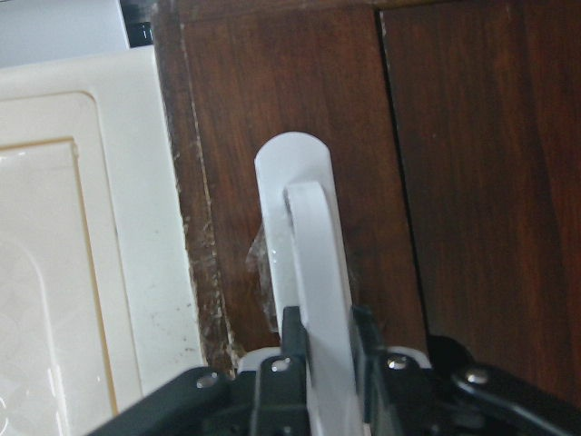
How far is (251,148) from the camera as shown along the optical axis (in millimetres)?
173

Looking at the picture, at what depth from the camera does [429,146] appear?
0.583 feet

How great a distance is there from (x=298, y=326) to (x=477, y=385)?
0.179ft

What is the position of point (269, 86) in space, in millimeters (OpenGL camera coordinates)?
(-12, 53, -174)

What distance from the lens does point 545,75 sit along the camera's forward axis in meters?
0.18

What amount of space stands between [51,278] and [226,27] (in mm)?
125

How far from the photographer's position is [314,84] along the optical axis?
17.5cm

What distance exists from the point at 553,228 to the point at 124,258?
0.18 metres

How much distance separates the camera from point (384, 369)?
106 mm

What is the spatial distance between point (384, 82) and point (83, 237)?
0.14m

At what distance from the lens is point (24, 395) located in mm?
173

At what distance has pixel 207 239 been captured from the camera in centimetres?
17.1

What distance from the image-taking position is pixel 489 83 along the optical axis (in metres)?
0.18

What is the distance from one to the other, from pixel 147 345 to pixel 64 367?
3.5 cm

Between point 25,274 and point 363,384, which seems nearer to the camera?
point 363,384

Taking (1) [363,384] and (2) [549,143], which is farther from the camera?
(2) [549,143]

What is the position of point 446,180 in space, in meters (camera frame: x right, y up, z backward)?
(0.062, 0.015, -0.178)

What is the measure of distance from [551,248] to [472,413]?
11.1 cm

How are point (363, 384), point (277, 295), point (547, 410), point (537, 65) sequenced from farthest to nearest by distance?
point (537, 65)
point (277, 295)
point (363, 384)
point (547, 410)

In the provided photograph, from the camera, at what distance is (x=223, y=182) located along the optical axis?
0.17 metres

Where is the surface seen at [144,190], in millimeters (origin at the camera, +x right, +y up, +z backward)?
(-63, 11, -175)

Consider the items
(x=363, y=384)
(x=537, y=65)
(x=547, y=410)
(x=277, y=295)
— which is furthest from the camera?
(x=537, y=65)
